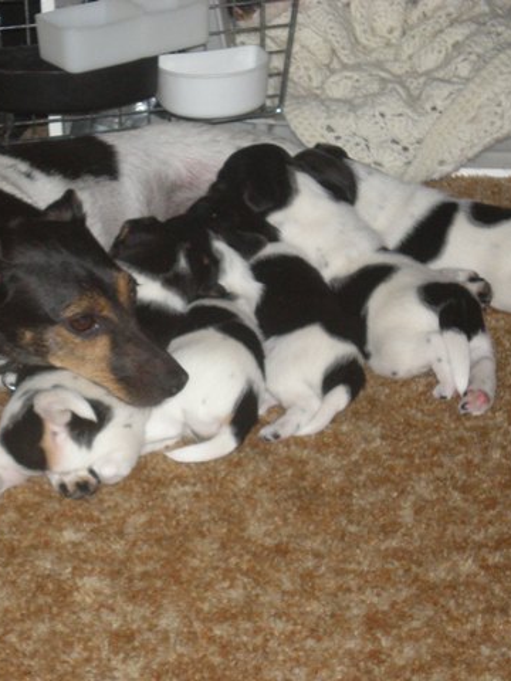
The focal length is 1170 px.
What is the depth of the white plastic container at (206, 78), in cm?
383.2
